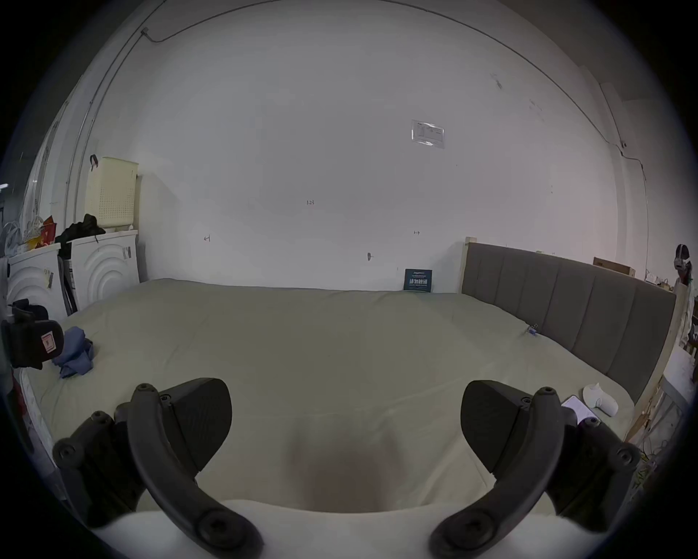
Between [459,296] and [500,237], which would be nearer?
[459,296]

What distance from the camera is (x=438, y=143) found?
1.018 metres

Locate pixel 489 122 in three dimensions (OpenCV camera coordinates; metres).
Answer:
(1.025, -1.145, 0.979)

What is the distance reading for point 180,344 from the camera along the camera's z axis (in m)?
0.429

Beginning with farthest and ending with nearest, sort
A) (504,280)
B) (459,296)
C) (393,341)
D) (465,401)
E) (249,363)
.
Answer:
(459,296)
(504,280)
(393,341)
(249,363)
(465,401)

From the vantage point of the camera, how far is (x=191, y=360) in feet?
1.249

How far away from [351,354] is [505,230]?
1.404 meters

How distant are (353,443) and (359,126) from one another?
1345mm

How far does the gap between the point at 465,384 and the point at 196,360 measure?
2.072 ft

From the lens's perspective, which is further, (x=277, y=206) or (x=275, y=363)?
(x=277, y=206)

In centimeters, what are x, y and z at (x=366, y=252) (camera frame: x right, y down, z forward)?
(9.8, -15.6, 114.7)

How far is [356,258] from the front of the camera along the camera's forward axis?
3.773ft

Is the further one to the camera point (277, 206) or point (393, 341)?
point (277, 206)

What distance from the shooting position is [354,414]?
1.035 ft

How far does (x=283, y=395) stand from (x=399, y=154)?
4.056ft

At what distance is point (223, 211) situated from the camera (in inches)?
40.47

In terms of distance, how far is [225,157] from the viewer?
37.48 inches

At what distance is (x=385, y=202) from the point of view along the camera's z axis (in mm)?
1090

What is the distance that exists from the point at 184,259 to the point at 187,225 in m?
0.223

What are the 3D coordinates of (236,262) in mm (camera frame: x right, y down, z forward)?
(-664, -100, 1101)

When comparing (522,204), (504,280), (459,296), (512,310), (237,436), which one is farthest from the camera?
(522,204)

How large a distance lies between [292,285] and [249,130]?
98.4 cm

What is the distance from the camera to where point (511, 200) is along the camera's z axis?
1.124 meters
